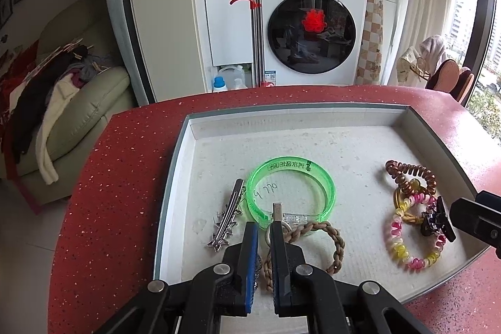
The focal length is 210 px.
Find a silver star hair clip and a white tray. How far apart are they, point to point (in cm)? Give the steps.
Silver star hair clip: pixel (229, 217), depth ~ 16.5 cm
White tray: pixel (172, 178), depth ~ 16.5 cm
Difference in the image plane ~ 5.7 cm
Depth difference = 16.5 - 16.5 = 0.0 cm
Distance = sqrt(difference in the image plane**2 + depth difference**2) = sqrt(5.7**2 + 0.0**2) = 5.7 cm
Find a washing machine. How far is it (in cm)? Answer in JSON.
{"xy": [310, 34], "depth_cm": 94.4}
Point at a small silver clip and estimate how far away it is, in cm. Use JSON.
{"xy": [278, 210], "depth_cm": 14.3}
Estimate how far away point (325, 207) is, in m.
0.165
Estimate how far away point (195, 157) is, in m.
0.222
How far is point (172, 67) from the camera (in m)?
0.771
